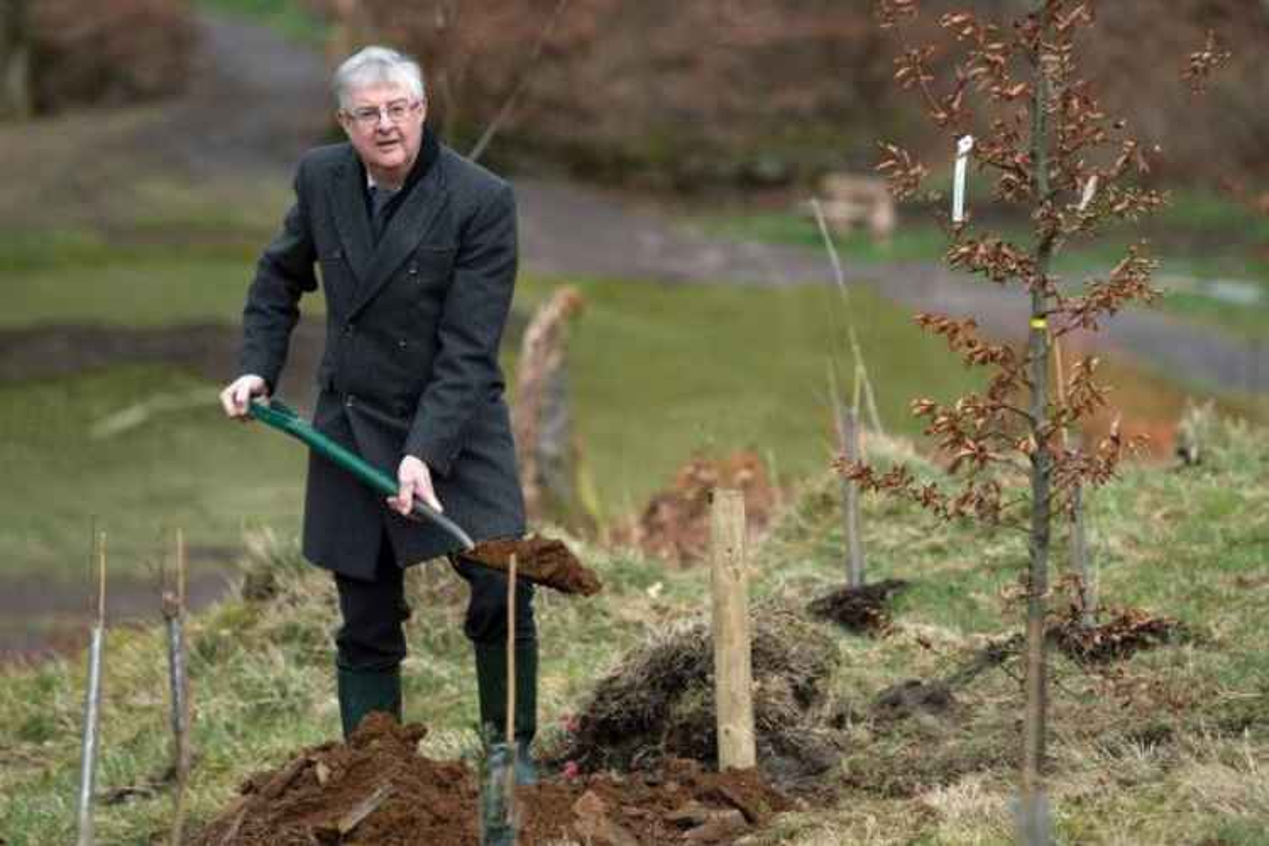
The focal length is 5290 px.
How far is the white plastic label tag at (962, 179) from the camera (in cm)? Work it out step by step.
Opposite edges: (965, 135), (956, 223)
True span ~ 19.9 cm
Span in the image = sqrt((965 - 956)**2 + (223 - 135)**2) = 88 px
Depth = focal length * true span / span in the image = 5290 * 19.9 / 88 = 1196.3 cm
